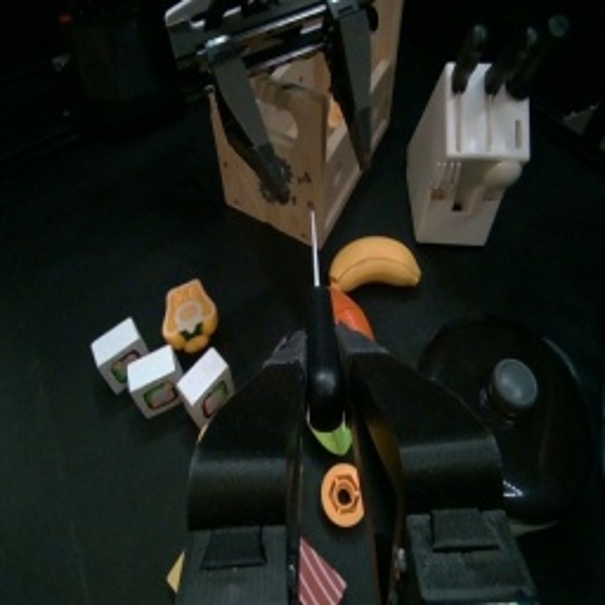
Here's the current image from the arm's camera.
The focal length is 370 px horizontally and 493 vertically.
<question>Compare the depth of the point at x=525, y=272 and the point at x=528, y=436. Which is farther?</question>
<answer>point at x=525, y=272</answer>
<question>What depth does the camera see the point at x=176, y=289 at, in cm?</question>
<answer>35.7</answer>
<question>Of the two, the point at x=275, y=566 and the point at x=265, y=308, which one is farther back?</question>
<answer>point at x=265, y=308</answer>
